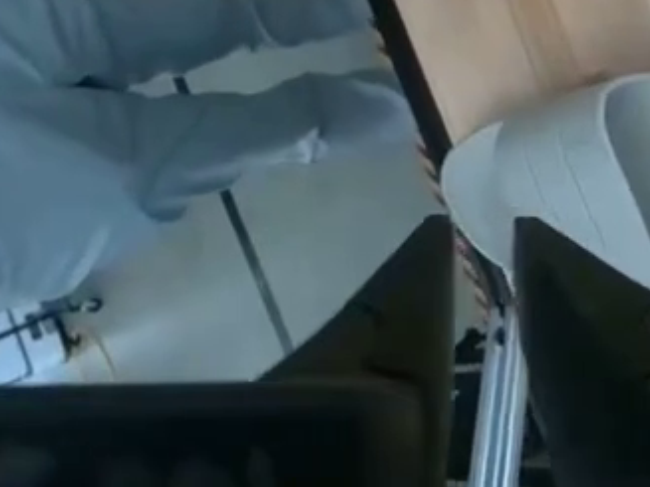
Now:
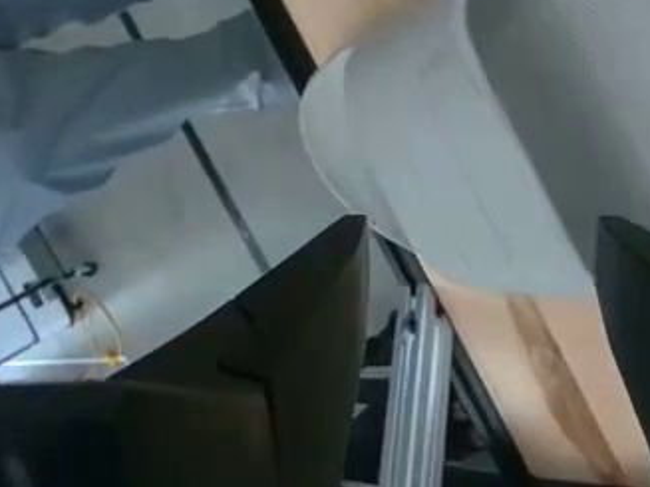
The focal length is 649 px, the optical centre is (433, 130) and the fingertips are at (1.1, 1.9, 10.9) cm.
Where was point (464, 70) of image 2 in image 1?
[603, 154]
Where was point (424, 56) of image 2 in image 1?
[569, 140]
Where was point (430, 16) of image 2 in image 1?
[576, 113]
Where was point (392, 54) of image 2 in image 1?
[541, 136]
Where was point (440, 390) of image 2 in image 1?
[520, 392]
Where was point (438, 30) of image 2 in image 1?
[582, 124]
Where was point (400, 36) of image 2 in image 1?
[549, 124]
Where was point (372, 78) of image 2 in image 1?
[531, 149]
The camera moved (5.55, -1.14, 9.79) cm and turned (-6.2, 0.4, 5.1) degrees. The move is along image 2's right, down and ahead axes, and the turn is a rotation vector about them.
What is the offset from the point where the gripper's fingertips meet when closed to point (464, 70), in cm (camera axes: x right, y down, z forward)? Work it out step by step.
Match in image 1: (603, 154)
Lens distortion: small
Corrected for the turn = (603, 154) rotated by (6.2, -0.4, -5.1) degrees = (597, 69)
Disparity in x = 597 - 464 = 133 px
Pixels from centre = 597 - 433 = 164 px
Depth = (focal length * move right - pixels from centre * move ahead) / disparity = (649 * 5.55 - 164 * 9.79) / 133 = (3601.95 - 1605.56) / 133 = 1996.39 / 133 = 15.0 cm
Right of the camera = (x - centre x) * depth / focal length = (464 - 433) * 15.0 / 649 = 0.7 cm
Down from the camera = (y - centre y) * depth / focal length = (70 - 130) * 15.0 / 649 = -1.4 cm
From the fingertips = (right, down, depth) - fingertips = (0.7, -1.4, 15.0) - (1.1, 1.9, 10.9) = (-0.4, -3.3, 4.1) cm
Between the fingers? no
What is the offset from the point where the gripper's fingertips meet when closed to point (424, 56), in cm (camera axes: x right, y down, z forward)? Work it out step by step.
Match in image 1: (569, 140)
Lens distortion: small
Corrected for the turn = (569, 140) rotated by (6.2, -0.4, -5.1) degrees = (562, 58)
Disparity in x = 562 - 424 = 138 px
Pixels from centre = 562 - 433 = 129 px
Depth = (focal length * move right - pixels from centre * move ahead) / disparity = (649 * 5.55 - 129 * 9.79) / 138 = (3601.95 - 1262.91) / 138 = 2339.04 / 138 = 16.9 cm
Right of the camera = (x - centre x) * depth / focal length = (424 - 433) * 16.9 / 649 = -0.2 cm
Down from the camera = (y - centre y) * depth / focal length = (56 - 130) * 16.9 / 649 = -1.9 cm
From the fingertips = (right, down, depth) - fingertips = (-0.2, -1.9, 16.9) - (1.1, 1.9, 10.9) = (-1.3, -3.8, 6.0) cm
Between the fingers? no
